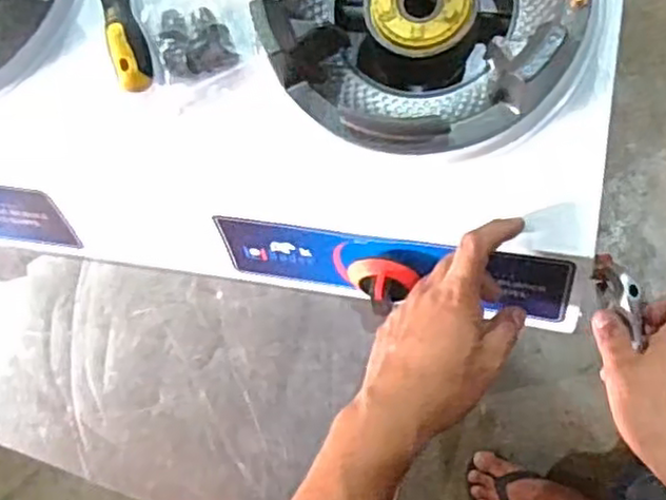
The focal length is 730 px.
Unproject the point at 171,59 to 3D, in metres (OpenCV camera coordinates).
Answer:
(-0.122, -0.146, 0.560)

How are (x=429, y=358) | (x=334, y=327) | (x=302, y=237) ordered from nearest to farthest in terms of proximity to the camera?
(x=429, y=358) < (x=302, y=237) < (x=334, y=327)

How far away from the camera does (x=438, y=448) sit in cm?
134.9

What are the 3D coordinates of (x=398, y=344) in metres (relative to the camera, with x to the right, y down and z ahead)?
(0.044, 0.061, 0.472)

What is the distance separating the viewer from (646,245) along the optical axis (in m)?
1.304

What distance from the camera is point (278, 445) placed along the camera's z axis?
640mm

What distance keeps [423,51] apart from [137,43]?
22.5 cm

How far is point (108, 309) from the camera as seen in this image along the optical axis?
69.0cm

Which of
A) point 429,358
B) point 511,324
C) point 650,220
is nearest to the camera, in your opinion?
point 429,358

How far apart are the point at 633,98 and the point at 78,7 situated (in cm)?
103.9

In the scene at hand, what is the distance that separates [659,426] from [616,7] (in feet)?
0.964

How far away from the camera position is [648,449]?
46.3cm

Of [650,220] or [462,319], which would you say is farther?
[650,220]

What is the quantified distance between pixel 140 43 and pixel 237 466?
362 mm

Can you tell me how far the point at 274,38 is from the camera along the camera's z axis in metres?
0.509

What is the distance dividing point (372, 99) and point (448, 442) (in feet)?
3.082

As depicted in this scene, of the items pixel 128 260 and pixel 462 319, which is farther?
pixel 128 260

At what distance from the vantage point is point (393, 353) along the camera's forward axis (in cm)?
46.7

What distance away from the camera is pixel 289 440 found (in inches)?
25.17

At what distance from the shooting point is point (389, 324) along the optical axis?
50.1cm

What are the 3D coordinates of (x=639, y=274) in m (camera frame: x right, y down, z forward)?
(0.564, 0.045, 1.298)
